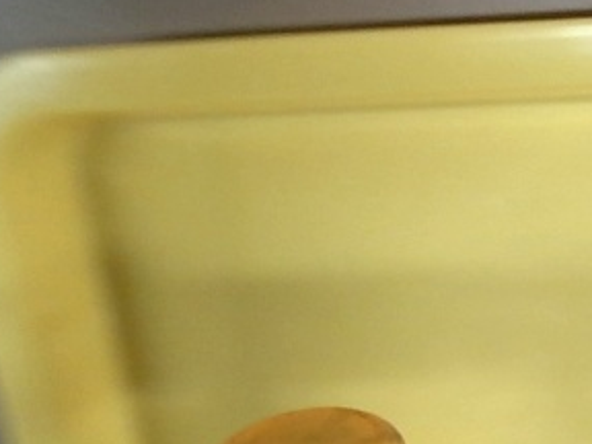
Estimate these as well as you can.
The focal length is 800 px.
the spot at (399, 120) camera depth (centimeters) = 20.8
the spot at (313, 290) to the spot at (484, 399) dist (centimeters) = 6.2
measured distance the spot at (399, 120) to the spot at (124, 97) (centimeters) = 6.9
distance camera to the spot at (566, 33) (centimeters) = 18.0
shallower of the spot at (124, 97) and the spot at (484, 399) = spot at (124, 97)
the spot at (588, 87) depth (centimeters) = 18.5
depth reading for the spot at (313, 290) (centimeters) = 23.0
